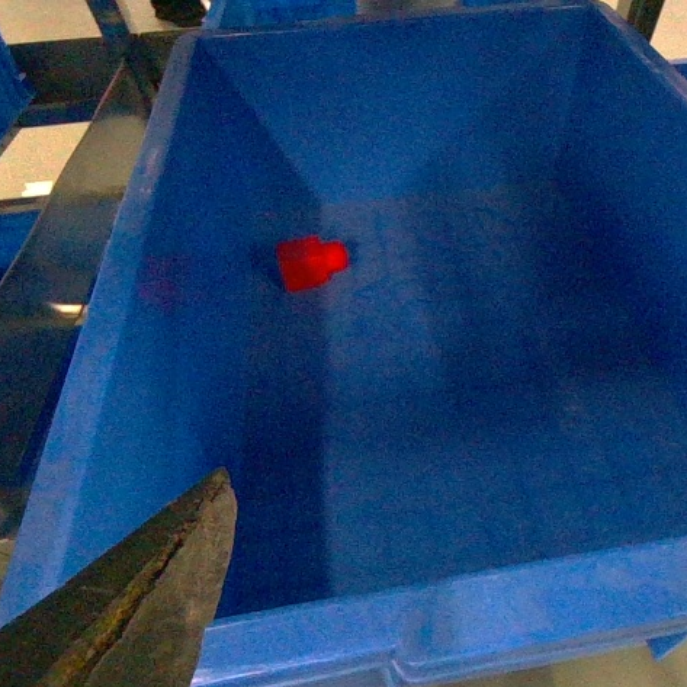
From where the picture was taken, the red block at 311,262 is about 50.1 cm away.
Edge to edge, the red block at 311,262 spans 6.1 cm.
